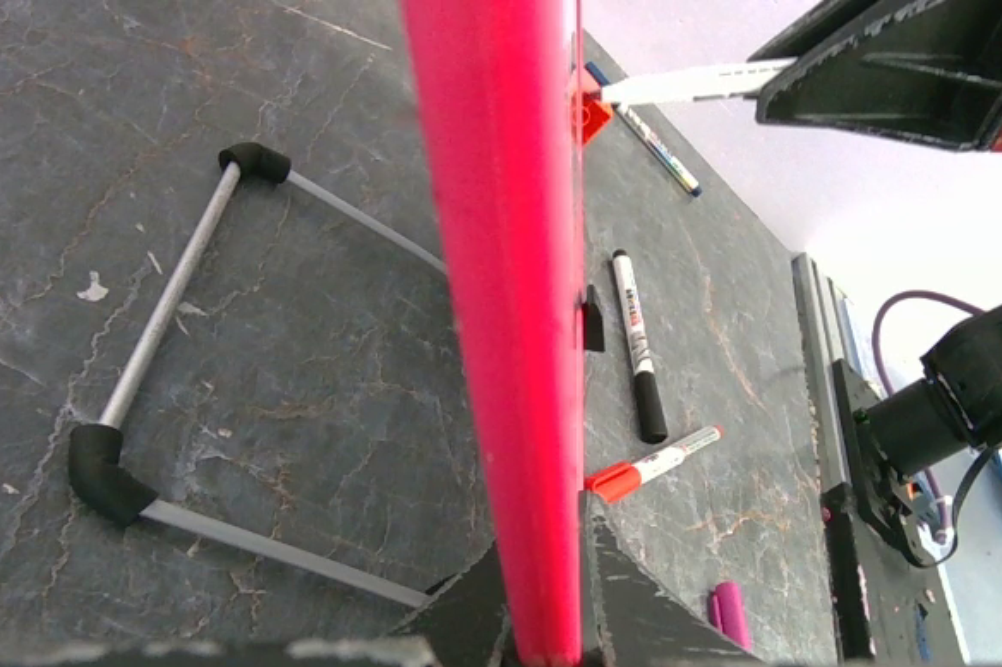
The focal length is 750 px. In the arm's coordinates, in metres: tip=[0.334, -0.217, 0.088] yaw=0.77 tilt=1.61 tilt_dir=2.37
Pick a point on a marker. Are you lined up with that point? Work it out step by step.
Marker: pixel (644, 372)
Where the gripper would land if it went straight down: (355, 655)
Error right in the picture ≈ 0.127 m
Error up in the picture ≈ 0.190 m
Picture right, in the arm's axes = (cos(yaw), sin(yaw)) = (cos(0.77), sin(0.77)) = (0.718, 0.696)
Picture up, in the arm's axes = (-sin(yaw), cos(yaw)) = (-0.696, 0.718)
Move = error right · picture right + error up · picture up = 0.127 · (0.718, 0.696) + 0.190 · (-0.696, 0.718) = (-0.041, 0.225) m
New position = tip + move = (0.334, -0.217) + (-0.041, 0.225) = (0.293, 0.008) m
Length of the move = √((-0.041)² + 0.225²) = 0.229 m
Lined up (within 0.02 m)? 0.229 ≥ 0.02, so no
